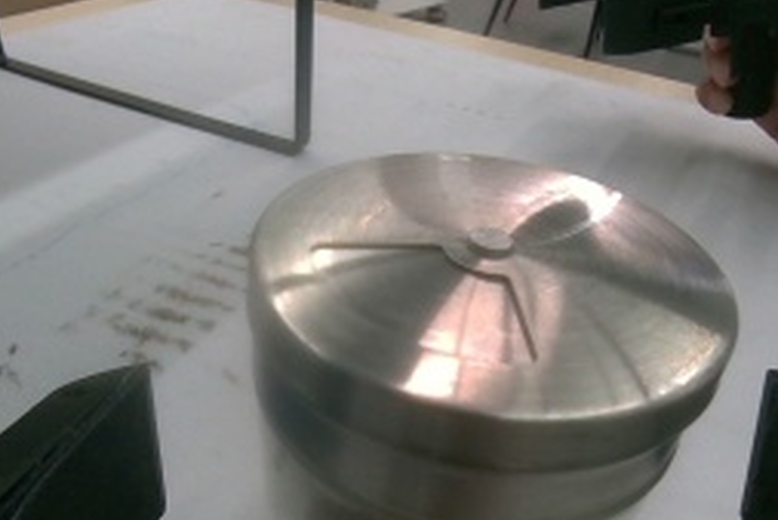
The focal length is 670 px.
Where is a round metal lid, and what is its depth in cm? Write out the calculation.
Pixel: (496, 318)
Edges: (252, 262), (724, 363)
Size in pixels = √((724 - 252)² + (363 - 262)²) = 483 px
Physical size ≈ 4.4 cm
Distance = focal length × physical size / size in pixels = 670 × 4.4 / 483 = 6.1 cm
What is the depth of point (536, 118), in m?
0.380
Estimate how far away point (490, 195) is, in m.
0.076
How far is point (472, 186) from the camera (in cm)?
7.8
